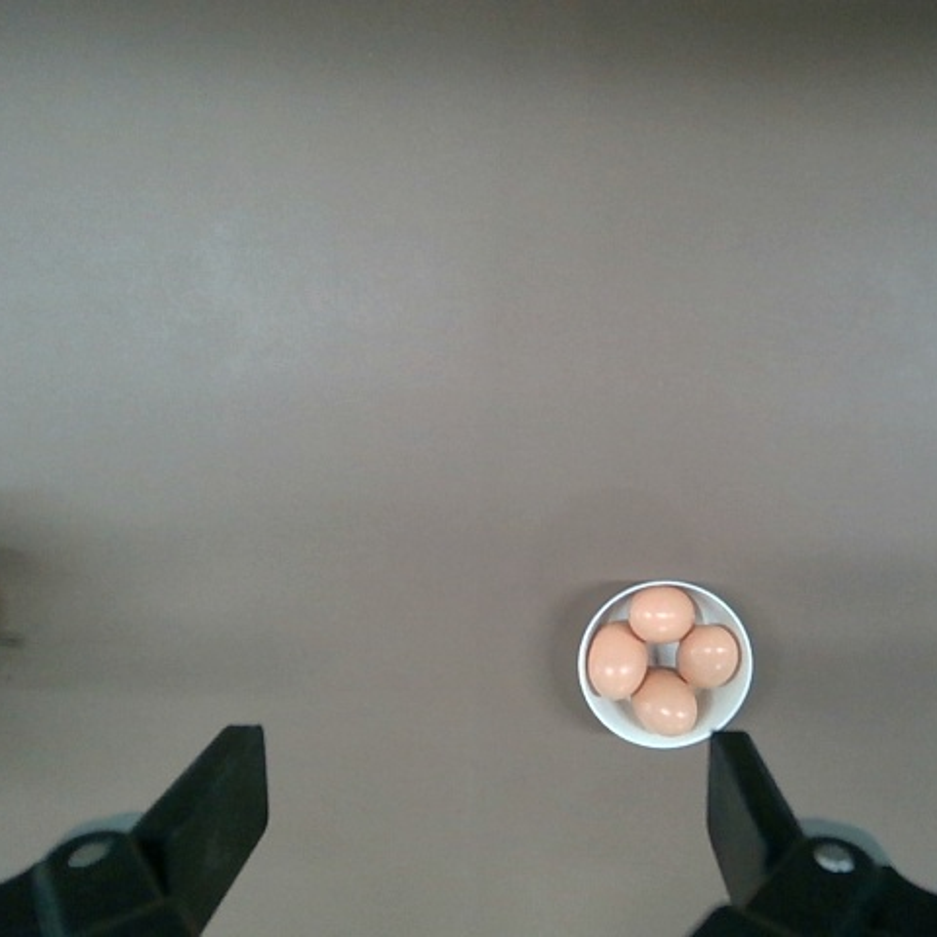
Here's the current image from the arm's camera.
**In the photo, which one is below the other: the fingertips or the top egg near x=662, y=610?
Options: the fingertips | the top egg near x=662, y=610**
the fingertips

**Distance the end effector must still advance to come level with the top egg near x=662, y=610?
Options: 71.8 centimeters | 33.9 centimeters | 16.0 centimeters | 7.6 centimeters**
33.9 centimeters

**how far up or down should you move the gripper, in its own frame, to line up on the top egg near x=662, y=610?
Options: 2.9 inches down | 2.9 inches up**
2.9 inches down

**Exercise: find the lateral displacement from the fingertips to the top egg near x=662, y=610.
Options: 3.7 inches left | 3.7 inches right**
3.7 inches right

